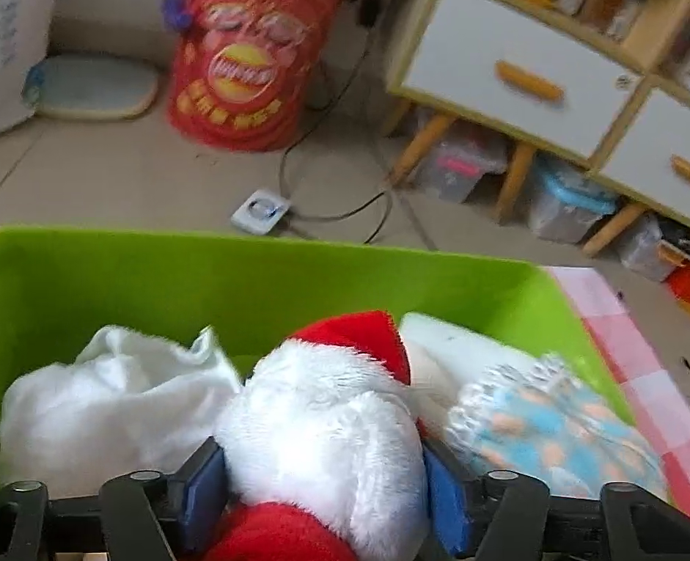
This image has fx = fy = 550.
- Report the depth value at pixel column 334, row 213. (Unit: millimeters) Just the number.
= 874
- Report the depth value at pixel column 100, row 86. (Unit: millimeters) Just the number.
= 916
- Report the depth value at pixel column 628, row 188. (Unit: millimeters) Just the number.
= 924
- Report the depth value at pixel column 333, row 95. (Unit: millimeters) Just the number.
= 1021
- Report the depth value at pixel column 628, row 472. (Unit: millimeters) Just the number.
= 134
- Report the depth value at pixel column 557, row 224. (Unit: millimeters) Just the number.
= 1027
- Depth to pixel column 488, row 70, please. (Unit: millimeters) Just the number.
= 784
